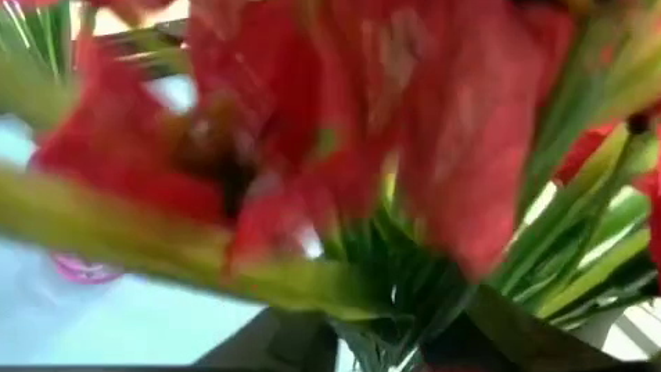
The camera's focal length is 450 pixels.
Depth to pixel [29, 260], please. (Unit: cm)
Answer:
Approx. 34.9 cm.
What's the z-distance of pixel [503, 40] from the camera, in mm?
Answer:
Approx. 63 mm.
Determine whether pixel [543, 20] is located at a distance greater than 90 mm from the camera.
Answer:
No.
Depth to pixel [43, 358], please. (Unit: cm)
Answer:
Approx. 30.4 cm.
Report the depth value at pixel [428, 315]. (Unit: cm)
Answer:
Approx. 8.3 cm.
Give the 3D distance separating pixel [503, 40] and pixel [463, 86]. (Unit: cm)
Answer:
Approx. 0.8 cm.
